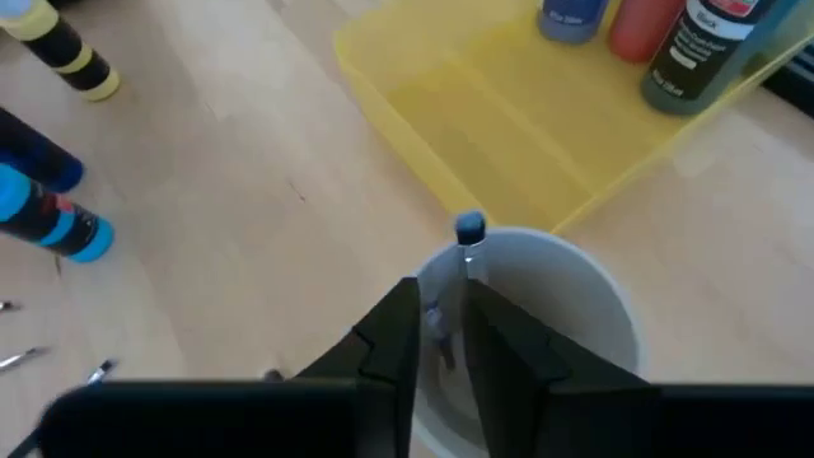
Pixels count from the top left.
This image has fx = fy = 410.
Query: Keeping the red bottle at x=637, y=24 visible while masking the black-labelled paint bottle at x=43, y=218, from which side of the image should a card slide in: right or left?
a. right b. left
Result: b
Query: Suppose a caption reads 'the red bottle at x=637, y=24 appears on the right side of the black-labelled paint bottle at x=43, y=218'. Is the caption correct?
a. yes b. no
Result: a
